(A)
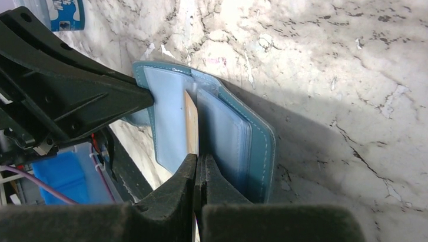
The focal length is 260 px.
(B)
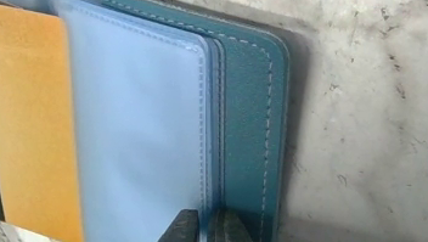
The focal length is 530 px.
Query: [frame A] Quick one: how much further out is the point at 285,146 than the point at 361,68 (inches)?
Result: 1.4 inches
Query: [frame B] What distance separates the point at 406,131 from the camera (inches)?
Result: 4.4 inches
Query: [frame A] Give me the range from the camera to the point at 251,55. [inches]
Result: 5.1 inches
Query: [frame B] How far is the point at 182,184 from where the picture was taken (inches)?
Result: 5.9 inches
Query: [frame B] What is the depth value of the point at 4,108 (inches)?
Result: 7.0 inches
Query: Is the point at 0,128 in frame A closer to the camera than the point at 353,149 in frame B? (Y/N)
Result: N
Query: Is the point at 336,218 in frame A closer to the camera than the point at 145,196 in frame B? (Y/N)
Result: Y
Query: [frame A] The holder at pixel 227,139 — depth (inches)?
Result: 5.3 inches
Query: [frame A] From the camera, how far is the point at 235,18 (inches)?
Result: 5.2 inches
